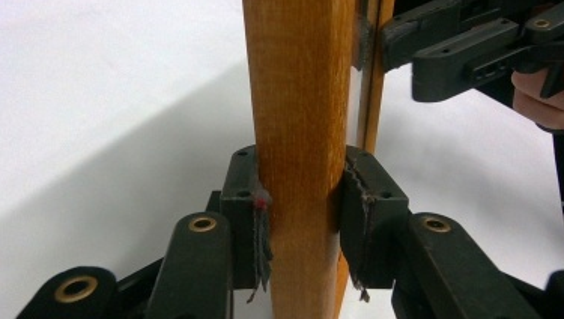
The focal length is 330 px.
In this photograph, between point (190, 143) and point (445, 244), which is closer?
point (445, 244)

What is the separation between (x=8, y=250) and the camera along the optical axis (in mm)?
144

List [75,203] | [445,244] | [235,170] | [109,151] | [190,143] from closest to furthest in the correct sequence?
[445,244] → [235,170] → [75,203] → [109,151] → [190,143]

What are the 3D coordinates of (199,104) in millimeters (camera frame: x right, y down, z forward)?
(-63, -42, 246)

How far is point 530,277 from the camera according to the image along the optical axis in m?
0.23

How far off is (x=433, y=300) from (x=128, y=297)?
2.23 inches

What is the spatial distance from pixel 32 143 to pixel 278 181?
176mm

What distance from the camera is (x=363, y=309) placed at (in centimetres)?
18.0

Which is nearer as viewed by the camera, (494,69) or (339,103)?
(339,103)

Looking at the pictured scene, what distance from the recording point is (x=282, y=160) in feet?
0.26

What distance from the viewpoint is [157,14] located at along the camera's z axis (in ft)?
1.02

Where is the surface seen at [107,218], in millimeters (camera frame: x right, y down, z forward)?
(-92, 31, 168)

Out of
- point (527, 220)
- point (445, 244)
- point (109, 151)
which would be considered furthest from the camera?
point (527, 220)

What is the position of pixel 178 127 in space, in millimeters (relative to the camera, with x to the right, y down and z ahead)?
(-73, -23, 225)

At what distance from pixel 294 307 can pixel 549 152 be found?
0.39 meters

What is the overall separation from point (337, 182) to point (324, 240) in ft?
0.05

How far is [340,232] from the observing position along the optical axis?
9.3 centimetres

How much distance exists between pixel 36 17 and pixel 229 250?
299 mm

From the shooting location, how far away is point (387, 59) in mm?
163

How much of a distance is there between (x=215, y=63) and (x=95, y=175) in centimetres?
14.8

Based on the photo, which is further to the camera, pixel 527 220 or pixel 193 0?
pixel 193 0

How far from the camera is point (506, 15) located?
174mm

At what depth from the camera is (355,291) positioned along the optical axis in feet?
0.61
